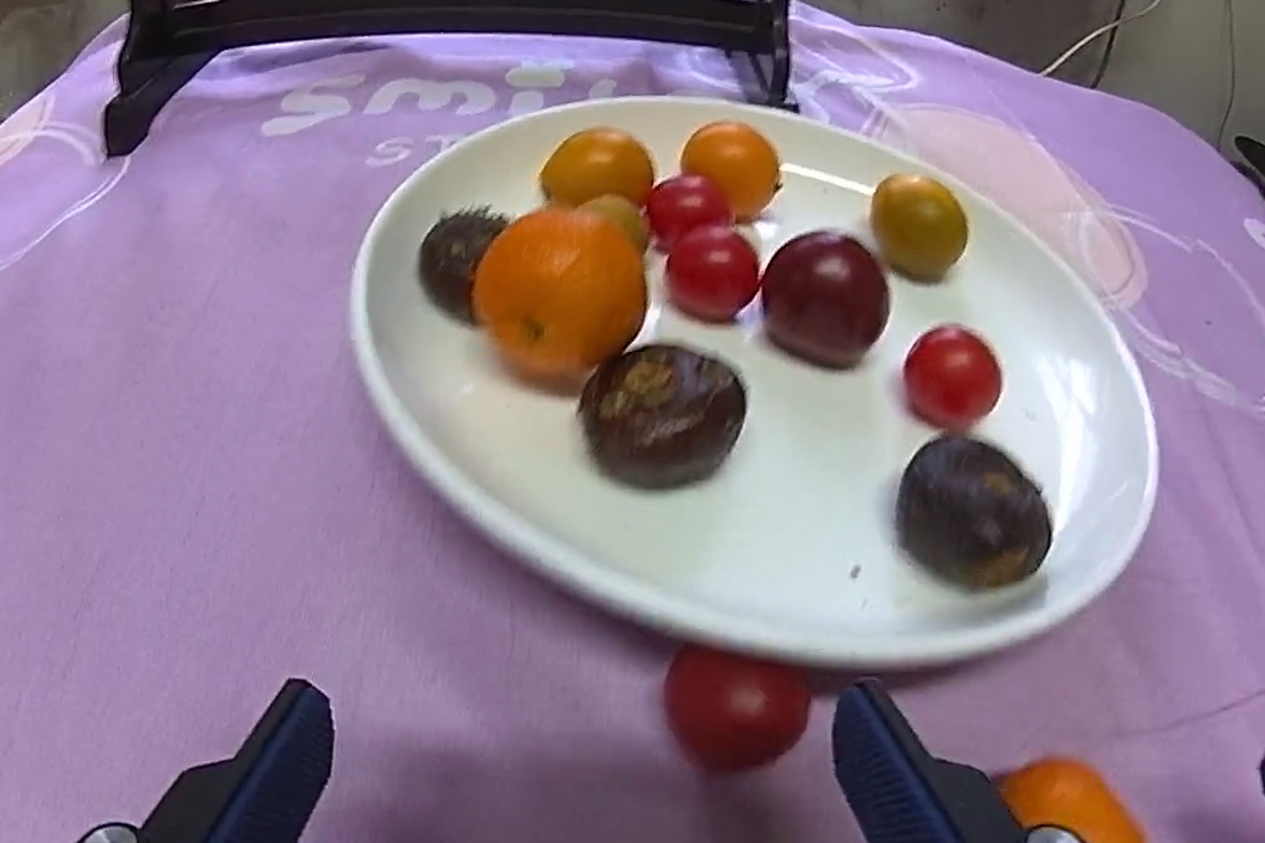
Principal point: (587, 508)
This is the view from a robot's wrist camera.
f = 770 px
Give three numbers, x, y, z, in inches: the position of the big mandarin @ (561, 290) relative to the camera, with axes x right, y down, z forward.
(-0.2, -2.0, 7.3)
